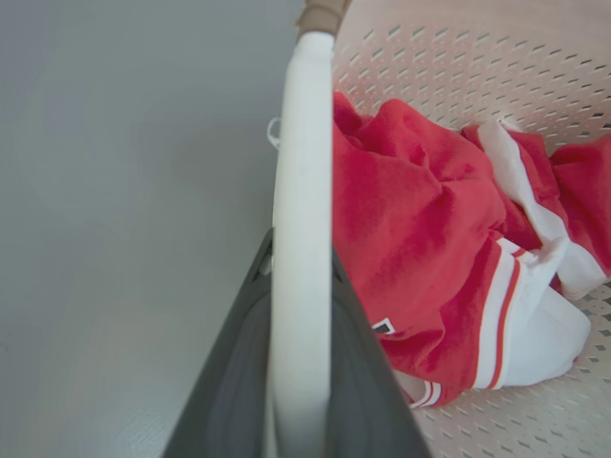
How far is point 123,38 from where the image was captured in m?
0.219

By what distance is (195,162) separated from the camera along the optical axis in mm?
227

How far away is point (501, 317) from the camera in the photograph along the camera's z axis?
0.528 ft

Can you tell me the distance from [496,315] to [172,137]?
0.771 ft

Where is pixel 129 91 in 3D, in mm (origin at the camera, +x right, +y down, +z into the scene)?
(-132, -104, 219)

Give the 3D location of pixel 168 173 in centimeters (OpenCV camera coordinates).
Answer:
(-10.2, -4.1, 22.3)

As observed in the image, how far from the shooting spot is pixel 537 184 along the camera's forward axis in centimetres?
20.0

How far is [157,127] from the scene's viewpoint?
22.3 centimetres

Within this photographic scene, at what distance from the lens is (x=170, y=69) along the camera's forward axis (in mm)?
226

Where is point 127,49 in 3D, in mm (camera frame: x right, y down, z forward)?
(-136, -137, 219)

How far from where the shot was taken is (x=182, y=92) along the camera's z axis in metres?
0.227

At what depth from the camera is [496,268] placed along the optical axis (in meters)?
0.160

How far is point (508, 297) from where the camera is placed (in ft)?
0.530
